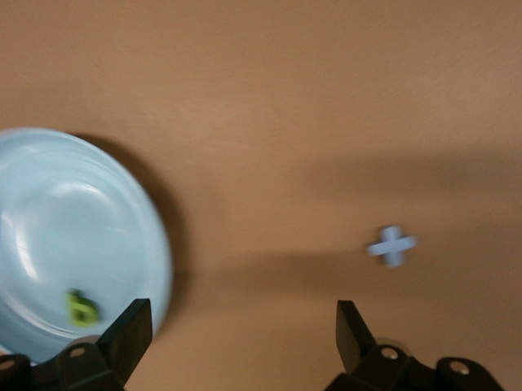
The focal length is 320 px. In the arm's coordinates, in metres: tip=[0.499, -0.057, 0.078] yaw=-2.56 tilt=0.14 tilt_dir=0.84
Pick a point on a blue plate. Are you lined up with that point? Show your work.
Blue plate: at (84, 244)
Where the gripper would land: (265, 264)
Offset right in the image ≈ -0.151 m
Offset up in the image ≈ 0.016 m
Image right, in the arm's axes = (cos(yaw), sin(yaw)) = (cos(-2.56), sin(-2.56)) = (-0.836, -0.549)
Image up, in the arm's axes = (-sin(yaw), cos(yaw)) = (0.549, -0.836)
Move = offset right * image right + offset up * image up = -0.151 * (-0.836, -0.549) + 0.016 * (0.549, -0.836) = (0.135, 0.070) m
New position = tip + move = (0.499, -0.057) + (0.135, 0.070) = (0.634, 0.013) m
Distance to move = sqrt(0.135^2 + 0.070^2) = 0.152 m
Lined up (within 0.02 m)? 0.152 >= 0.02, so no
